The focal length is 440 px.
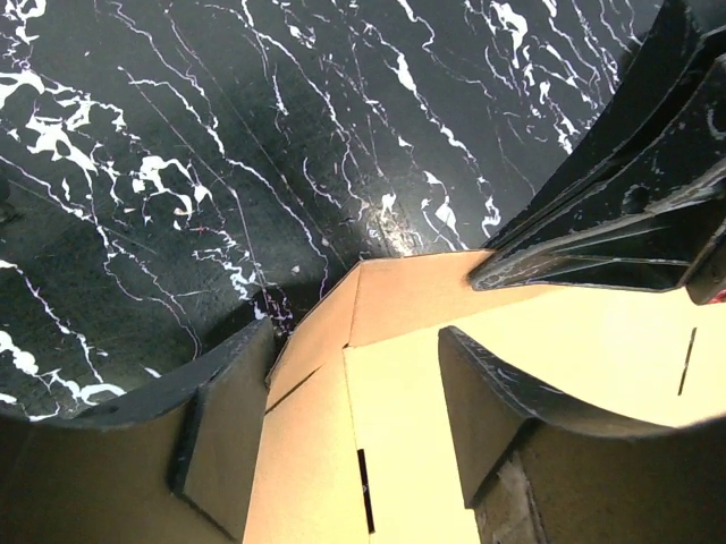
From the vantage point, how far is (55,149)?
239 mm

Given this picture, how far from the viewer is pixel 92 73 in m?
0.25

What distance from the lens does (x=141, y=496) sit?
0.219 feet

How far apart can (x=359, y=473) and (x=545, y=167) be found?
287mm

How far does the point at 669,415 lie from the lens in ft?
1.08

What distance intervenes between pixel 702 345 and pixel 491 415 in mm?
322

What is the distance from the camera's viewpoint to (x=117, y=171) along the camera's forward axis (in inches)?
9.82

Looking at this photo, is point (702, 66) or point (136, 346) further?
point (136, 346)

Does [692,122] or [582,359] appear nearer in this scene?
[692,122]

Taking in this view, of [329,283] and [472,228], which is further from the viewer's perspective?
[472,228]

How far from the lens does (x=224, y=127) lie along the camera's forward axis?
274 mm

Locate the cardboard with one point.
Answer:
(454, 375)

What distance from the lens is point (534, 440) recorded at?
7.4cm

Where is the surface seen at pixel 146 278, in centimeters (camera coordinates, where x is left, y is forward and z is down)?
(12.4, 25.0, 0.1)

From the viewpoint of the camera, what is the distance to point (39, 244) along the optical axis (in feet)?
0.76

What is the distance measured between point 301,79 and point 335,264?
4.99 inches

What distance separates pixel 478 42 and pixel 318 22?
0.14 m

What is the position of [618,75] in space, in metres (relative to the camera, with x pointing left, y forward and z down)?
(-0.243, 0.419, -0.192)
